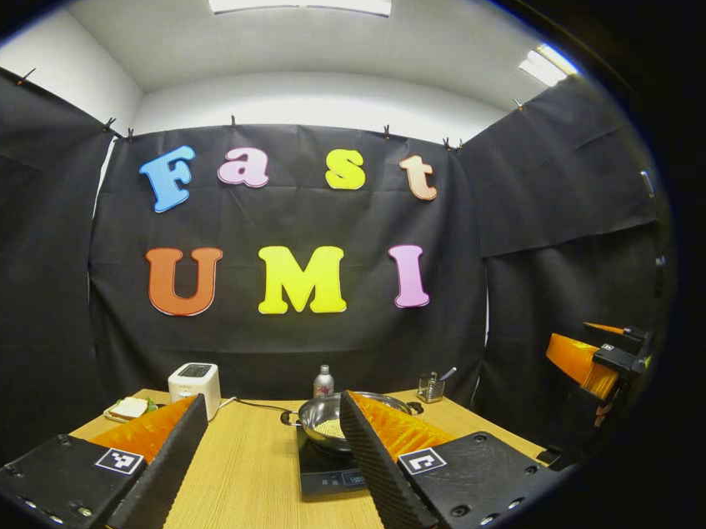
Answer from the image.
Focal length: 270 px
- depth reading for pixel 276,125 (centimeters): 113.6
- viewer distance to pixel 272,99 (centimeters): 145.4
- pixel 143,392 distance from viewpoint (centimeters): 61.1
